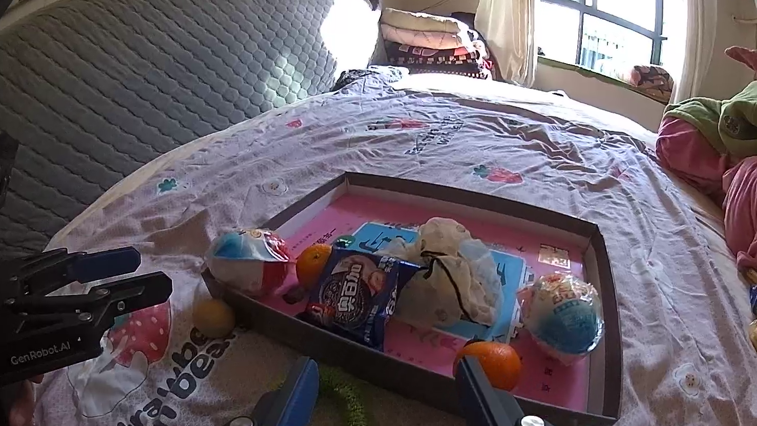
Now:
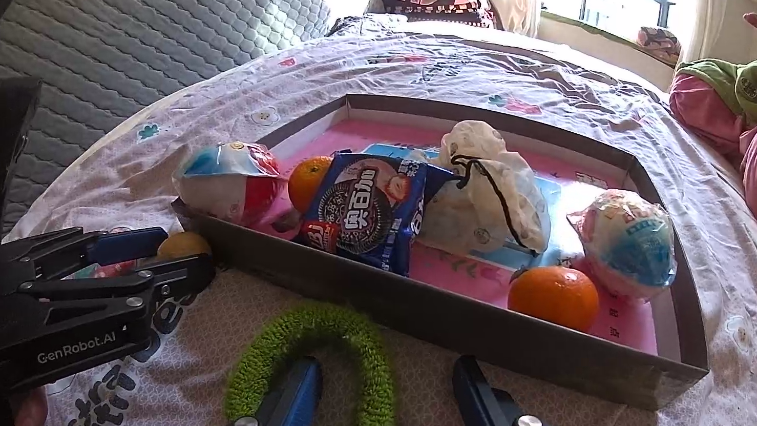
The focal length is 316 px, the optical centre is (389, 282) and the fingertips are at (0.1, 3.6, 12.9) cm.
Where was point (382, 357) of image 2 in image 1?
[360, 403]
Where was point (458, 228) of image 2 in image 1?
[426, 306]
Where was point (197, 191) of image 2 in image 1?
[225, 270]
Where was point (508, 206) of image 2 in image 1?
[460, 293]
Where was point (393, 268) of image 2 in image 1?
[372, 341]
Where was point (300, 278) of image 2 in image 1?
[303, 344]
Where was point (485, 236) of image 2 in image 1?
[443, 315]
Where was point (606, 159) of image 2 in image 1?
[571, 229]
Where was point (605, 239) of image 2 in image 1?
[537, 317]
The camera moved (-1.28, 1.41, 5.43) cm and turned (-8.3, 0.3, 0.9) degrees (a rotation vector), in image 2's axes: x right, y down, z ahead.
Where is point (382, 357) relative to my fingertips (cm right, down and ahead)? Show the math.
In image 1: (360, 403)
Lens distortion: too large to triangulate
Depth by eye ≈ 10.8 cm
Right of the camera = (x − centre x) × depth / focal length = (382 − 389) × 10.8 / 316 = -0.2 cm
Down from the camera = (y − centre y) × depth / focal length = (357 − 282) × 10.8 / 316 = 2.6 cm
Offset = (right, down, depth) − fingertips = (-0.2, 2.6, 10.8) − (0.1, 3.6, 12.9) = (-0.3, -1.0, -2.1) cm
Between the fingers? maybe
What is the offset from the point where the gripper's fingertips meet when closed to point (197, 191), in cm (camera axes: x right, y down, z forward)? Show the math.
In image 1: (225, 270)
Lens distortion: too large to triangulate
Depth by eye ≈ 14.7 cm
Right of the camera ≈ -10.7 cm
Down from the camera ≈ -5.0 cm
Offset = (right, down, depth) − fingertips = (-10.7, -5.0, 14.7) − (0.1, 3.6, 12.9) = (-10.8, -8.6, 1.8) cm
Between the fingers? no
